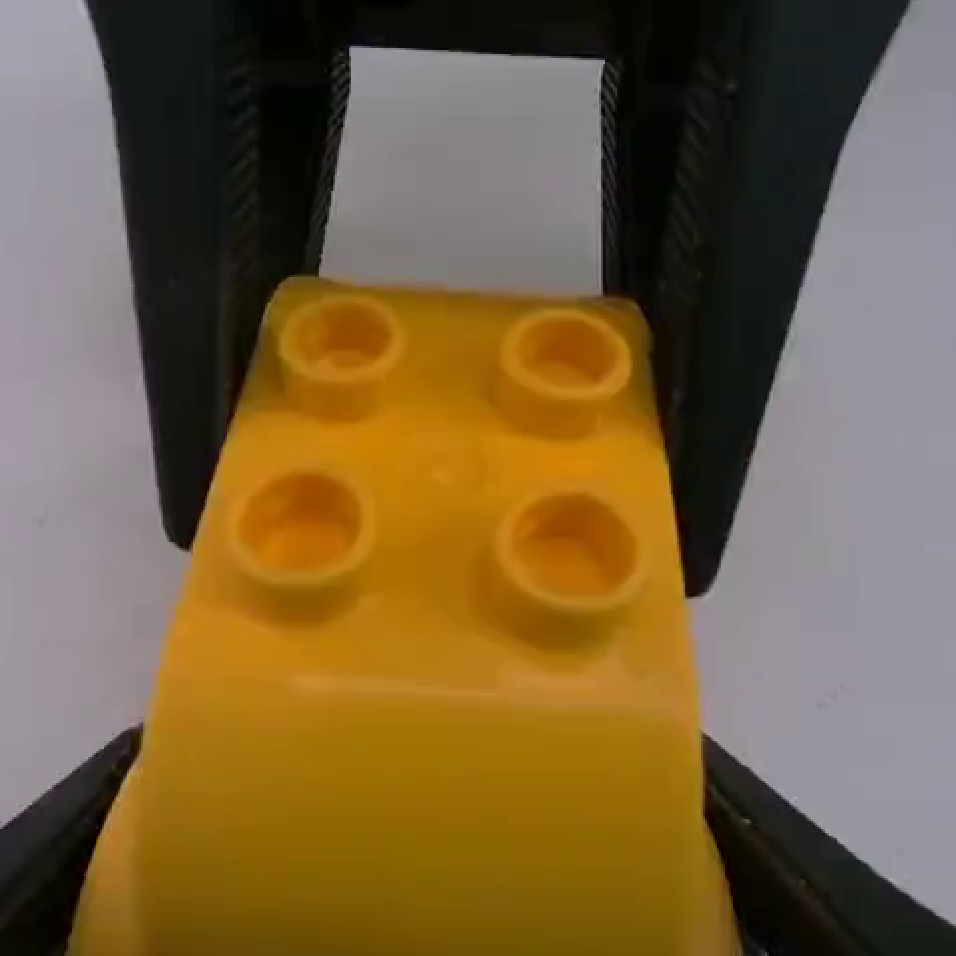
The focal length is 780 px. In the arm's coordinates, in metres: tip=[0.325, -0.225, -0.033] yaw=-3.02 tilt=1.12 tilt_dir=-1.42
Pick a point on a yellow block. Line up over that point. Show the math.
Yellow block: at (443, 620)
Where the gripper would land: (403, 767)
Gap right in the image ≈ 0.005 m
Gap up in the image ≈ -0.007 m, after correcting for the viewing angle (in raw pixels, the point is above the landing spot)
Image right, in the arm's axes = (cos(yaw), sin(yaw)) = (cos(-3.02), sin(-3.02)) = (-0.993, -0.121)
Image up, in the arm's axes = (-sin(yaw), cos(yaw)) = (0.121, -0.993)
Move = gap right × image right + gap up × image up = 0.005 × (-0.993, -0.121) + (-0.007) × (0.121, -0.993) = (-0.006, 0.006) m
New position = tip + move = (0.325, -0.225) + (-0.006, 0.006) = (0.319, -0.219) m
Length of the move = √((-0.006)² + 0.006²) = 0.008 m
Lined up before moving (within 0.02 m)? 0.008 < 0.02, so yes
